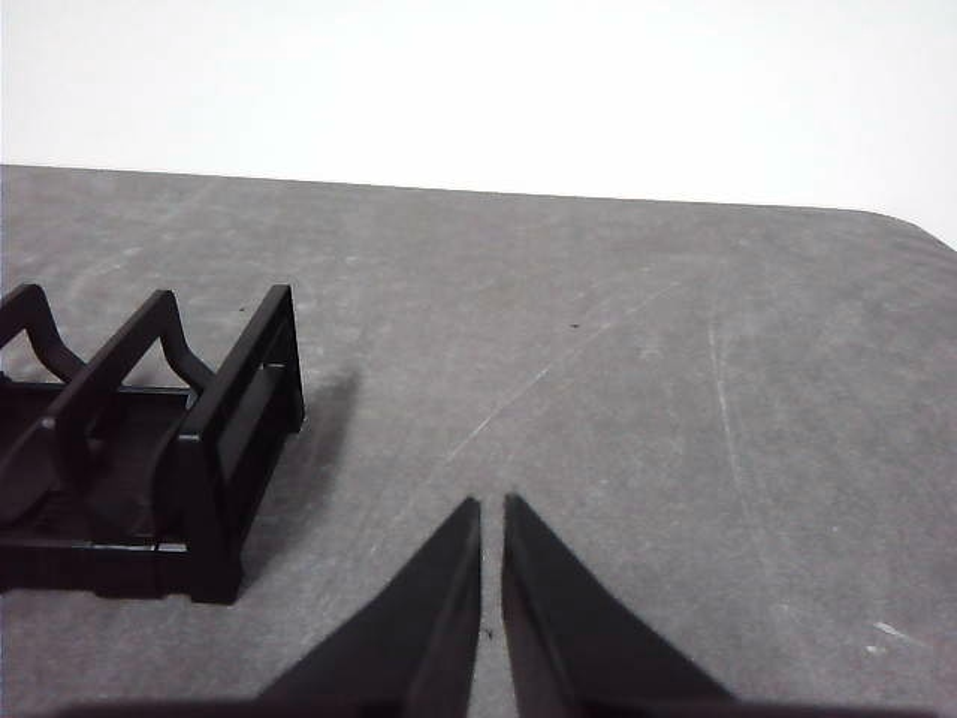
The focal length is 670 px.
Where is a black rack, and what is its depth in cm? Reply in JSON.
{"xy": [87, 489], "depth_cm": 23.7}
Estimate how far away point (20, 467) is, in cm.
27.6
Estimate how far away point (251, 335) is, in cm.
27.4
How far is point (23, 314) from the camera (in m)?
0.298
